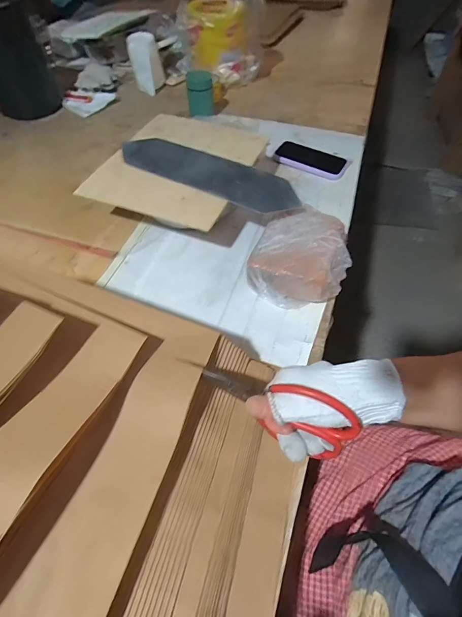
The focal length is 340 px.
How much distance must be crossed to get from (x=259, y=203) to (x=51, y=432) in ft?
1.33

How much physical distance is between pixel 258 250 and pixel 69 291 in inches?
10.45

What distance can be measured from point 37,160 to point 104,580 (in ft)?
2.56

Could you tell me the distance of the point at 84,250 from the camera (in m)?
0.58

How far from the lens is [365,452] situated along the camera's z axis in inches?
17.57

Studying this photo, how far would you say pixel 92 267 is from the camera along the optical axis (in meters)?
0.55

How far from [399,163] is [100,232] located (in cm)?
209.2

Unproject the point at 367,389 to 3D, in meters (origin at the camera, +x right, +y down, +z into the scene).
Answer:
(0.118, 0.069, 0.291)

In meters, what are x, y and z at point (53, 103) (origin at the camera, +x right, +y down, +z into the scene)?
(-0.473, -0.544, 0.900)

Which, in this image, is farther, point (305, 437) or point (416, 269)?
point (416, 269)

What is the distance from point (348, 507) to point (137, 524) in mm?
268

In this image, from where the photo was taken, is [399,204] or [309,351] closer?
[309,351]

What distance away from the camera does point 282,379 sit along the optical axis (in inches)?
12.81

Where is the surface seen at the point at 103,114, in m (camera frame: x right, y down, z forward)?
(-0.325, -0.493, 0.861)

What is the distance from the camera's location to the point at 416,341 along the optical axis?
127.5 centimetres

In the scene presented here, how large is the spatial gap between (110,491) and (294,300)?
13.07 inches

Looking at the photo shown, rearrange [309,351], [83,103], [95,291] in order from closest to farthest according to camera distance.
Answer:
1. [95,291]
2. [309,351]
3. [83,103]

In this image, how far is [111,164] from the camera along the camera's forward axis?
0.58m

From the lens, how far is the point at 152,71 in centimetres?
92.6

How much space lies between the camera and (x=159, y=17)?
1122mm

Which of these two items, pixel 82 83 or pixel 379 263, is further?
pixel 379 263

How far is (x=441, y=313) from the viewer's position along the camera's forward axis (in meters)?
1.33

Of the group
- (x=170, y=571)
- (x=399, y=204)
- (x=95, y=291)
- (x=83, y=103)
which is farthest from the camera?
(x=399, y=204)
